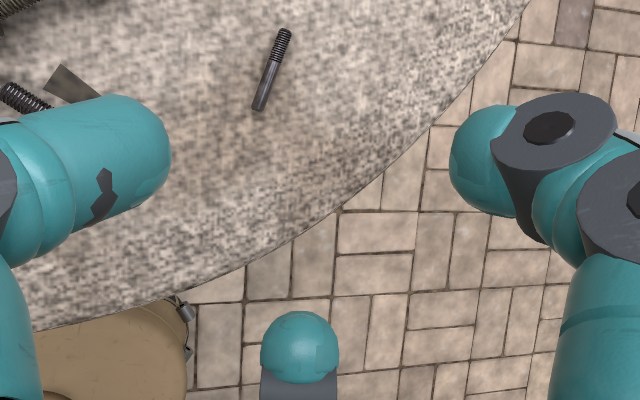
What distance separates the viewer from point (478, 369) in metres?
1.446

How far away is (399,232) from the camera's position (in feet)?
4.172

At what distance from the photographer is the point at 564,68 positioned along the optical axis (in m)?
1.315

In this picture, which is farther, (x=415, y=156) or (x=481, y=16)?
(x=415, y=156)

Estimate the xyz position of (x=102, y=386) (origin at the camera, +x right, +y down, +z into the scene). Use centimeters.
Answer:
(-35.8, 30.7, 86.0)

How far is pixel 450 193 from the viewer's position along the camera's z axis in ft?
4.239

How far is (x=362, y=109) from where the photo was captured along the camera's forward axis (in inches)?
8.80

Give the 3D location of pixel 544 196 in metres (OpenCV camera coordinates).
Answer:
(0.037, -0.001, 0.087)

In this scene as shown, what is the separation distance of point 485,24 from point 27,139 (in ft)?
0.671

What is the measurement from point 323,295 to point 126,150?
1.176 metres

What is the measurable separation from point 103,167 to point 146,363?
0.871m

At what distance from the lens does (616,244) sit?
0.070 metres

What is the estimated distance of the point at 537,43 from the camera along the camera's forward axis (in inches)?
50.29

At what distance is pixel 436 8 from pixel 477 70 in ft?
0.114

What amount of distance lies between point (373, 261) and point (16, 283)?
121.8cm

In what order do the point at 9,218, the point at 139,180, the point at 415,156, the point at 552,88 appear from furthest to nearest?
the point at 552,88
the point at 415,156
the point at 139,180
the point at 9,218

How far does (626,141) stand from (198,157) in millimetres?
157

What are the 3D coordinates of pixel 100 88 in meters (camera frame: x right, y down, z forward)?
(-0.080, -0.041, 0.190)

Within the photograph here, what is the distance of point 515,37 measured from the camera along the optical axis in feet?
4.110

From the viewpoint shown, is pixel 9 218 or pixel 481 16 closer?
pixel 9 218

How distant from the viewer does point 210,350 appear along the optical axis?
1187 millimetres

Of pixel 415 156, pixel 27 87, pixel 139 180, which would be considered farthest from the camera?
pixel 415 156

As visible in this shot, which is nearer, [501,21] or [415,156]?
[501,21]
